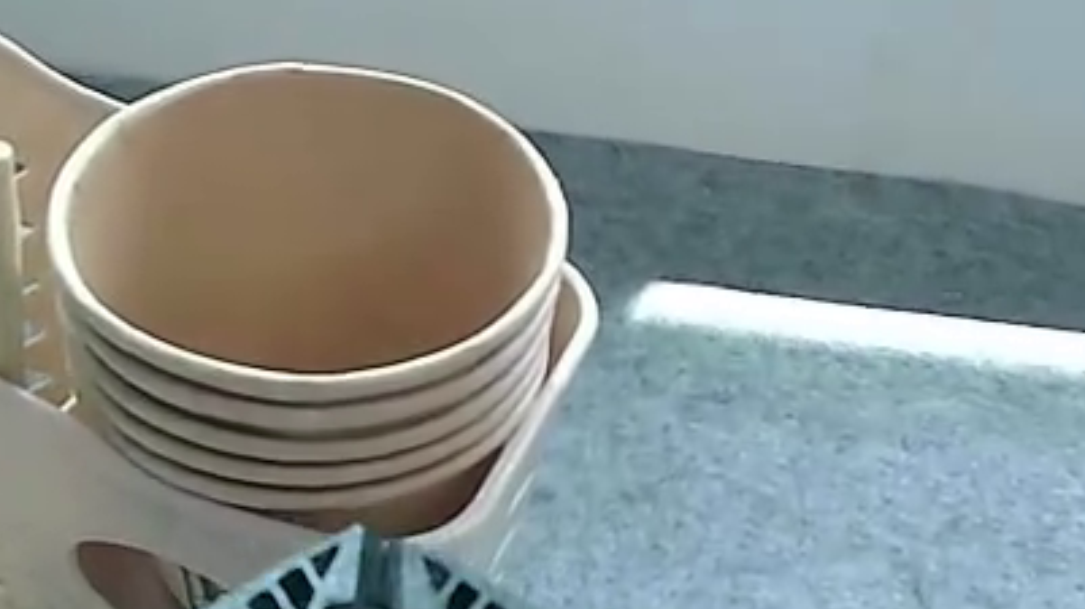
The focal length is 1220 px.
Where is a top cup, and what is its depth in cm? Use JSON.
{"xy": [285, 234], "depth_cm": 21.5}
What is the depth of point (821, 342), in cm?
45.5
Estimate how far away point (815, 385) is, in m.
0.44
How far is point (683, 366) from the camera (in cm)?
43.5
